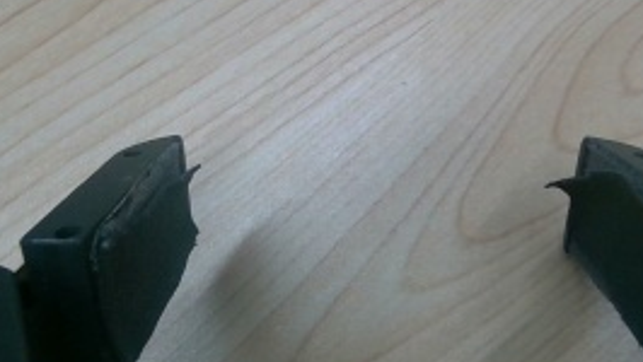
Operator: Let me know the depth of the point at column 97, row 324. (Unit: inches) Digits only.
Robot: 2.7
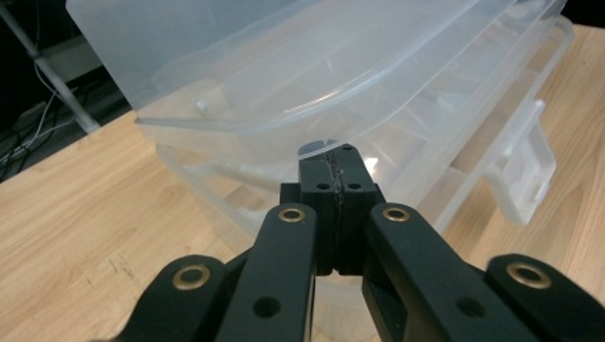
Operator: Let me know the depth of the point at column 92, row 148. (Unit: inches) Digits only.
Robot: 14.7
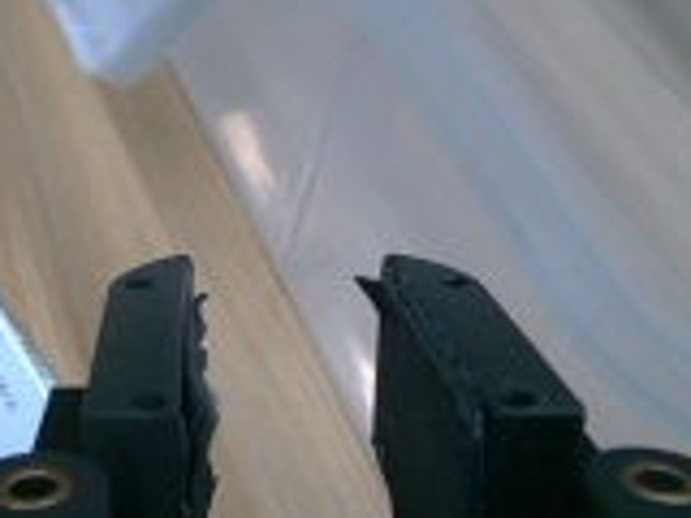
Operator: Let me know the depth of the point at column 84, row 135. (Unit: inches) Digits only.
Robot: 9.5
